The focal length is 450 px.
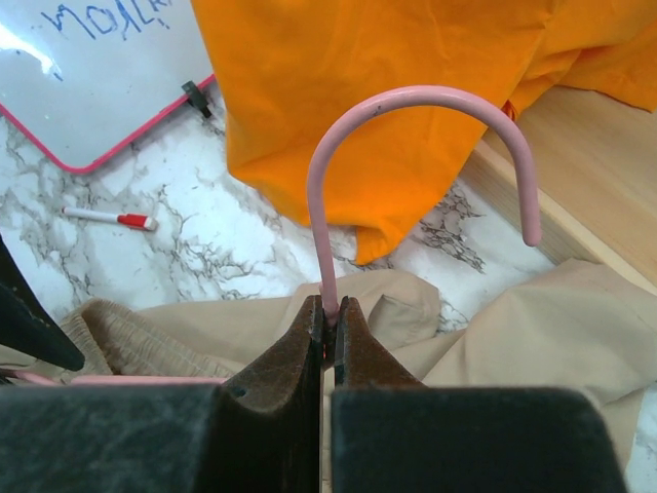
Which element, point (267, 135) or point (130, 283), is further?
point (130, 283)

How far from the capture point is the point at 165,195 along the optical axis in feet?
1.58

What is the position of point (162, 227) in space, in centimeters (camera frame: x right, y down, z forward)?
(-17.0, -1.9, 46.6)

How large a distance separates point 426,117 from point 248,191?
0.20 metres

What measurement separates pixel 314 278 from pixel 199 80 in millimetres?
262

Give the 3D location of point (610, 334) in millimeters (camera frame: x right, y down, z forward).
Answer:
(198, 62, 300)

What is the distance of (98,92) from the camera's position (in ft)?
1.54

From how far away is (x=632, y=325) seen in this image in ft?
0.95

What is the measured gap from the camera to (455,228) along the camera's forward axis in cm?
41.3

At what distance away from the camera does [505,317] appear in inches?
12.90

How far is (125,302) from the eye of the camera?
43.8 cm

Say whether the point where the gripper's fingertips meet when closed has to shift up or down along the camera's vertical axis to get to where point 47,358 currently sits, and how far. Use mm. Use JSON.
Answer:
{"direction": "down", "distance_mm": 41}

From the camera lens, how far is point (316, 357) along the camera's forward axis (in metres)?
0.09

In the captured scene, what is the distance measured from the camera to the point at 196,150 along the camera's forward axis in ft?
1.64

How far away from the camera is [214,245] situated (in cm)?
44.8

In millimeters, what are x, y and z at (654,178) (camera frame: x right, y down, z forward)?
(304, -64, 396)

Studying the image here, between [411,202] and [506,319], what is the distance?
12.1 cm

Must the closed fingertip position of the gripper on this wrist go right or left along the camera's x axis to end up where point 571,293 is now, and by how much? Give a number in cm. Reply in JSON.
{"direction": "right", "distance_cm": 17.5}

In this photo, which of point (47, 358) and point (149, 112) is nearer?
point (47, 358)

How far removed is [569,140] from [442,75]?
0.567ft

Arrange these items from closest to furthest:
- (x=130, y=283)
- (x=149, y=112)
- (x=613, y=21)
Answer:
1. (x=613, y=21)
2. (x=130, y=283)
3. (x=149, y=112)

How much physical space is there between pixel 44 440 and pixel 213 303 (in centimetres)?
39.0

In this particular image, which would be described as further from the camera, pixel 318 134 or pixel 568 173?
pixel 568 173

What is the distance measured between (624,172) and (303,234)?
31.1cm

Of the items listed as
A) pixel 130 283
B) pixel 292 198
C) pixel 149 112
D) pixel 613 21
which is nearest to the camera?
pixel 613 21

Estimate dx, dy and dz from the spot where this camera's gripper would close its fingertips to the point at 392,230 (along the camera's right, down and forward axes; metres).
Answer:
(0.052, -0.033, 0.226)

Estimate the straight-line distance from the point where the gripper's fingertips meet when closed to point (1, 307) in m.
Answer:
0.19
